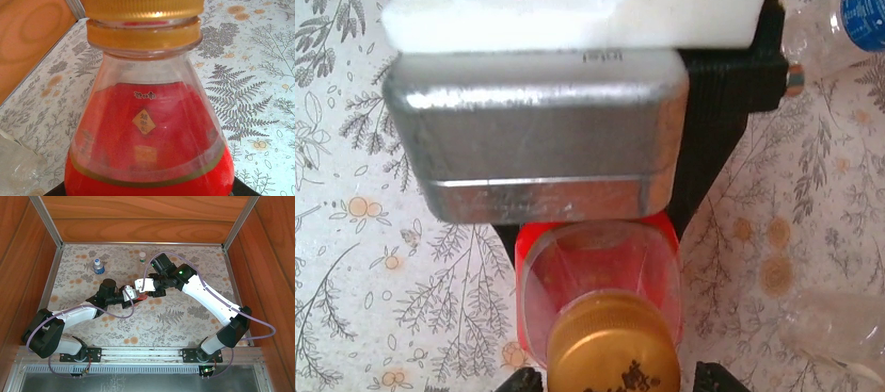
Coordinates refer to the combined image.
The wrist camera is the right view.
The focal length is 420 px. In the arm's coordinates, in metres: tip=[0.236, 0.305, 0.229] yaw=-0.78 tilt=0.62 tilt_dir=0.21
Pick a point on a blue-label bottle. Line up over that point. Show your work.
Blue-label bottle: at (880, 12)
Spot straight below the gripper: (618, 382)
Gap right in the image ≈ 0.249 m
Gap up in the image ≈ 0.201 m
Image right, in the arm's axes = (cos(yaw), sin(yaw)) = (cos(-0.78), sin(-0.78)) = (0.711, -0.703)
Image up, in the arm's axes = (-sin(yaw), cos(yaw)) = (0.703, 0.711)
Move = gap right * image right + gap up * image up = 0.249 * (0.711, -0.703) + 0.201 * (0.703, 0.711) = (0.318, -0.032) m
Target = tip + move = (0.236, 0.305) + (0.318, -0.032) = (0.554, 0.273) m
Distance to move = sqrt(0.318^2 + (-0.032)^2) = 0.320 m
Already lined up (within 0.02 m)? 0.320 >= 0.02, so no
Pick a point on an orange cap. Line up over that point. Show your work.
Orange cap: at (612, 379)
Spot straight below the gripper: (618, 382)
Gap right in the image ≈ -0.004 m
Gap up in the image ≈ 0.003 m
Image right, in the arm's axes = (cos(yaw), sin(yaw)) = (cos(-0.78), sin(-0.78)) = (0.711, -0.703)
Image up, in the arm's axes = (-sin(yaw), cos(yaw)) = (0.703, 0.711)
Move = gap right * image right + gap up * image up = -0.004 * (0.711, -0.703) + 0.003 * (0.703, 0.711) = (-0.001, 0.005) m
Target = tip + move = (0.236, 0.305) + (-0.001, 0.005) = (0.235, 0.310) m
Distance to move = sqrt((-0.001)^2 + 0.005^2) = 0.005 m
Already lined up (within 0.02 m)? 0.005 < 0.02, so yes
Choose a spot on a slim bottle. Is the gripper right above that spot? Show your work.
Slim bottle: at (858, 336)
Spot straight below the gripper: (618, 382)
Gap right in the image ≈ 0.243 m
Gap up in the image ≈ -0.032 m, ignoring height (the point only appears above the landing spot because of the viewpoint)
Image right, in the arm's axes = (cos(yaw), sin(yaw)) = (cos(-0.78), sin(-0.78)) = (0.711, -0.703)
Image up, in the arm's axes = (-sin(yaw), cos(yaw)) = (0.703, 0.711)
Move = gap right * image right + gap up * image up = 0.243 * (0.711, -0.703) + (-0.032) * (0.703, 0.711) = (0.150, -0.194) m
Target = tip + move = (0.236, 0.305) + (0.150, -0.194) = (0.386, 0.111) m
Distance to move = sqrt(0.150^2 + (-0.194)^2) = 0.245 m
Lined up (within 0.02 m)? 0.245 >= 0.02, so no
